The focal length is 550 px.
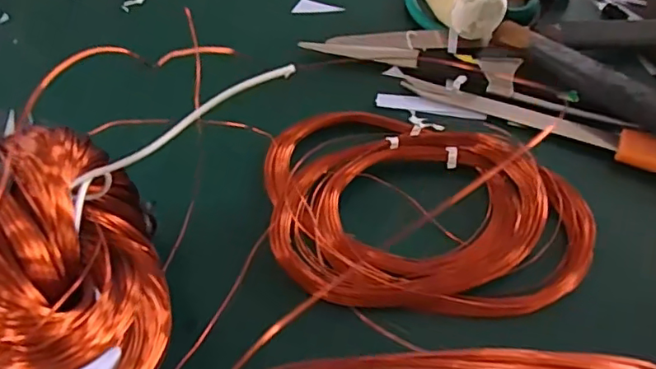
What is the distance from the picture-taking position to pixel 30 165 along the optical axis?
162 mm

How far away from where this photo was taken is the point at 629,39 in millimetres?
433

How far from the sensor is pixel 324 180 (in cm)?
35.4

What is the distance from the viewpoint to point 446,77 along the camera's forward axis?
0.415 m

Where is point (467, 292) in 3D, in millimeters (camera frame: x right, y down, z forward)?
(80, 62, 317)

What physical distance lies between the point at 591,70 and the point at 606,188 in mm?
83

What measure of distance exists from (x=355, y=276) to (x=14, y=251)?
0.197 m

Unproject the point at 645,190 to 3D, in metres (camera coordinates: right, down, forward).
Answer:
(0.208, 0.004, 0.361)

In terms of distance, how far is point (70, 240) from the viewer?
0.161 metres

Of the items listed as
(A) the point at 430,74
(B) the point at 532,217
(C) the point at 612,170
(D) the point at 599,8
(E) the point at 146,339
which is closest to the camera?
(E) the point at 146,339

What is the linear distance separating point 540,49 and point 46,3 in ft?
1.421

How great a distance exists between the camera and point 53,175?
16.3 centimetres

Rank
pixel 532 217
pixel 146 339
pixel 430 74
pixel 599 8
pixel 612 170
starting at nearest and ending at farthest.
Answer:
pixel 146 339
pixel 532 217
pixel 612 170
pixel 430 74
pixel 599 8

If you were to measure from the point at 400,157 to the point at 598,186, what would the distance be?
0.442ft

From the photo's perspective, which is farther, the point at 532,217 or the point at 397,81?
the point at 397,81

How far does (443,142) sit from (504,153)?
0.039m

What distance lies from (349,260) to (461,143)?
11.1 centimetres

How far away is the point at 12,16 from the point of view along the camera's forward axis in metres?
0.499

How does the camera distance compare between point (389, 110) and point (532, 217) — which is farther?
point (389, 110)

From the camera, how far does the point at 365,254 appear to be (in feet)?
1.072

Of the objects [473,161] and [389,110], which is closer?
[473,161]

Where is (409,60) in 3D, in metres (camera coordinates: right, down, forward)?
(0.063, -0.096, 0.430)

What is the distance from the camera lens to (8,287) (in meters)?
0.152
